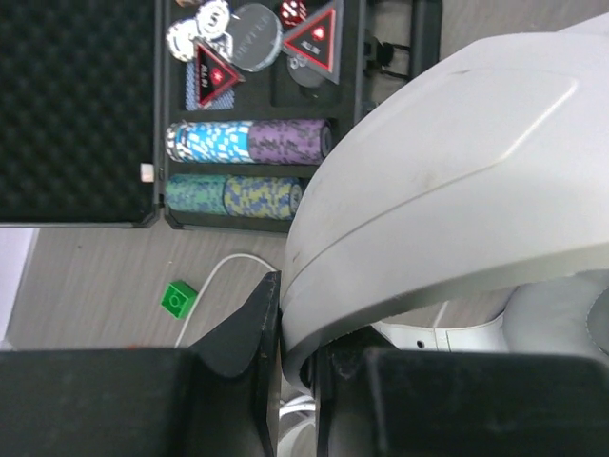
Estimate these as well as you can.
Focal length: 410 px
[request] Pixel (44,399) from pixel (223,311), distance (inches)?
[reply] 18.2 inches
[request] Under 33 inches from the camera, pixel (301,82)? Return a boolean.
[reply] True
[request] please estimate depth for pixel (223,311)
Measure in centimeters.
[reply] 47.9 centimeters
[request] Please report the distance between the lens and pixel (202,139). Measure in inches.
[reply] 15.3 inches
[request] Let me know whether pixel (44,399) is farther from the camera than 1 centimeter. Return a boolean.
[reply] True
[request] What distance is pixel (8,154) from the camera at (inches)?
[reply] 15.4 inches
